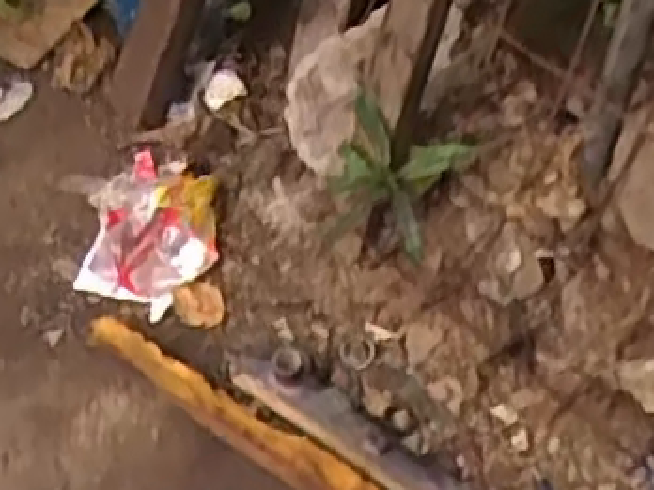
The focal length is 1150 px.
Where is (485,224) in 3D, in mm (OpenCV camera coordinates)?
(167, -22, 1272)

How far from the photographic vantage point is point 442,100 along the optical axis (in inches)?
52.69

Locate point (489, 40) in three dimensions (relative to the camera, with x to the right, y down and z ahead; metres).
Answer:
(0.183, -0.236, 1.365)

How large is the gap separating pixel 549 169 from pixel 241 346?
391mm

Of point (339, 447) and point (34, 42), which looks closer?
point (339, 447)

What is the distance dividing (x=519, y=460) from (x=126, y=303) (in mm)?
480

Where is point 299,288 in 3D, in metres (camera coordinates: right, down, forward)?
(-0.034, 0.051, 1.378)

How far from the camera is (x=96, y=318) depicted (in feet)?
4.447

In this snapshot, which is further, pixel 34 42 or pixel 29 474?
pixel 34 42

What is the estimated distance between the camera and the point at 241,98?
1572 millimetres

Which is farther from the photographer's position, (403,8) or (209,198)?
(209,198)

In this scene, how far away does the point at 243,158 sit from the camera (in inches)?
59.10

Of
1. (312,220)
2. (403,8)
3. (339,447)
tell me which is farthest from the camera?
(312,220)

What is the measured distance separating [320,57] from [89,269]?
0.381m

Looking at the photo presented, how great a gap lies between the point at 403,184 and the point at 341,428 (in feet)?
0.867

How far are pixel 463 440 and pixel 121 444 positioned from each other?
1.223ft

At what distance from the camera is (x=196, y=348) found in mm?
1340

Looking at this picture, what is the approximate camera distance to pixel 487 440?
1272 mm

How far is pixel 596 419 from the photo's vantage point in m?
1.269

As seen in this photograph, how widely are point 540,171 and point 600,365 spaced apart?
0.211m

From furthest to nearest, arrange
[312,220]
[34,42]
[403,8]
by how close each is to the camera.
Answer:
[34,42] > [312,220] > [403,8]

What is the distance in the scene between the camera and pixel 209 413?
4.146 feet

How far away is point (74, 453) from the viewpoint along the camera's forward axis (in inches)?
49.43
